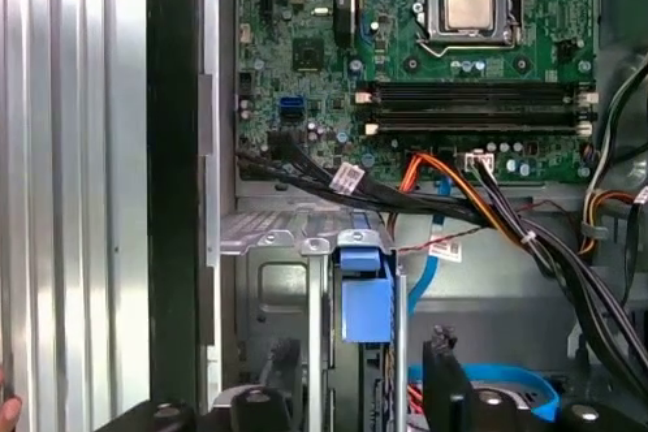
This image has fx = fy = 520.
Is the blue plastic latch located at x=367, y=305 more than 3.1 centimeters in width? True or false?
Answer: false
